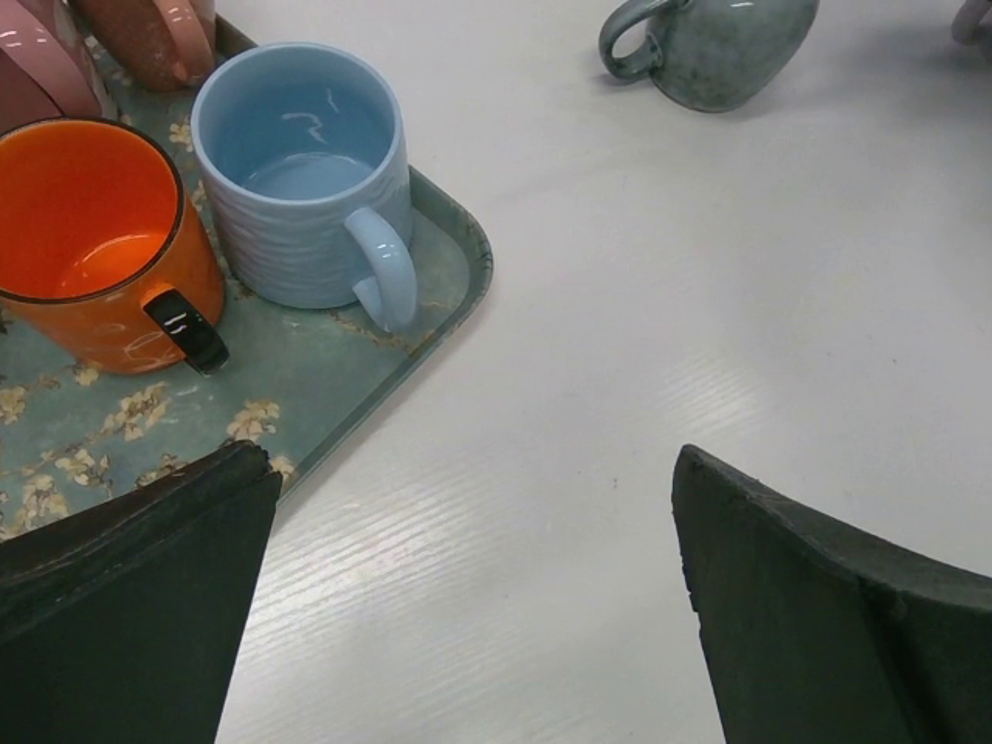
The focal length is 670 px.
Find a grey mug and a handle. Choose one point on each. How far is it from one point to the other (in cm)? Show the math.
Grey mug: at (716, 47), depth ~ 38.4 cm
Handle: at (388, 290), depth ~ 29.1 cm
Gap across the image ~ 23.2 cm
Depth gap = 38.4 - 29.1 = 9.3 cm
Distance = sqrt(gap across the image**2 + depth gap**2) = sqrt(23.2**2 + 9.3**2) = 25.0 cm
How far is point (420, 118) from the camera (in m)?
0.409
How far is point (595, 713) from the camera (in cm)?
30.1
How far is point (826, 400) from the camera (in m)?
0.372
